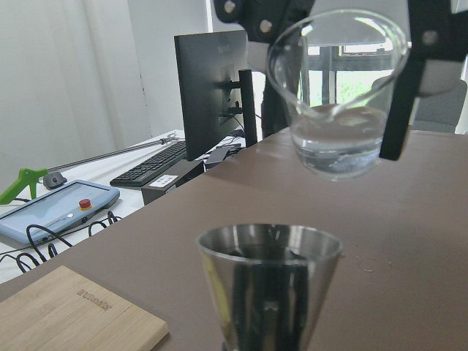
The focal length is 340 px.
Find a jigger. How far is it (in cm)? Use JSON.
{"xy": [268, 272], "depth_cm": 9.2}
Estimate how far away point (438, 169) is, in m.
0.812
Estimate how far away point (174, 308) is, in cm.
46.9
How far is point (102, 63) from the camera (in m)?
2.350
